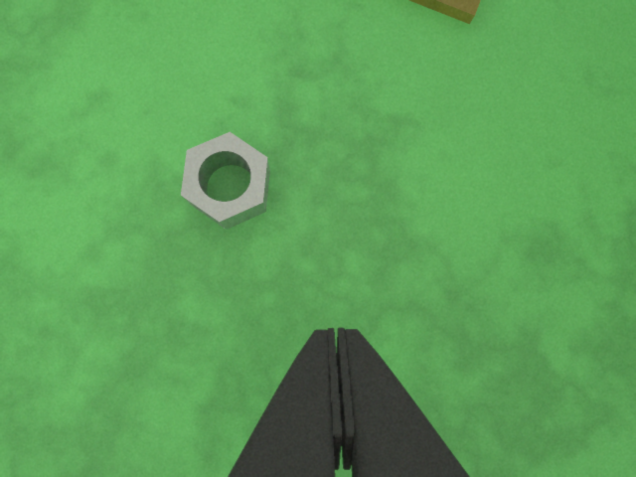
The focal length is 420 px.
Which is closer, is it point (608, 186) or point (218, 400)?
point (218, 400)

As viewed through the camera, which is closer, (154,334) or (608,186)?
(154,334)

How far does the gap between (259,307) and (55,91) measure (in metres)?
0.157

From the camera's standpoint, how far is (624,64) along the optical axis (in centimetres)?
24.2

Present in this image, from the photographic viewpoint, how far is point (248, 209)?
0.647 ft

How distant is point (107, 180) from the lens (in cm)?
21.6

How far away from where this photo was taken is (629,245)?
22.5cm

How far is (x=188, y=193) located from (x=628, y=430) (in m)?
0.246

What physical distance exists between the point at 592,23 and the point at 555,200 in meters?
0.112

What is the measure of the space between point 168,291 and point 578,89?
0.250m

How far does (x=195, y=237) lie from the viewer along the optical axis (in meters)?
0.213

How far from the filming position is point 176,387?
20.1 centimetres

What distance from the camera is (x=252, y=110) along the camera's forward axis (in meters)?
0.226

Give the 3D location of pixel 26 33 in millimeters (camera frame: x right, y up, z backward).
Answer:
(-157, 111, -226)

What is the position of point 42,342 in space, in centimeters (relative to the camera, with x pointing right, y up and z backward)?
(-13.3, -5.0, -20.1)

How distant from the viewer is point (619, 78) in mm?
241
